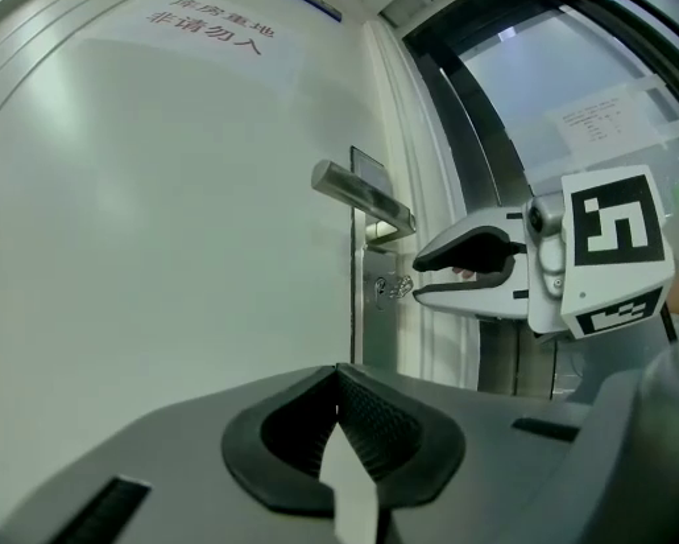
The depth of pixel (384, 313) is 23.1 cm.
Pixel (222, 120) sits 14.6 cm from the camera.
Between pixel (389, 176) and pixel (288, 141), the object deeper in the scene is pixel (389, 176).
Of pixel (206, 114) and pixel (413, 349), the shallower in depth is pixel (206, 114).
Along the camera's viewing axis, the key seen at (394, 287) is 24.8 cm out.
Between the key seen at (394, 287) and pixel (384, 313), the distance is 3.8 cm.
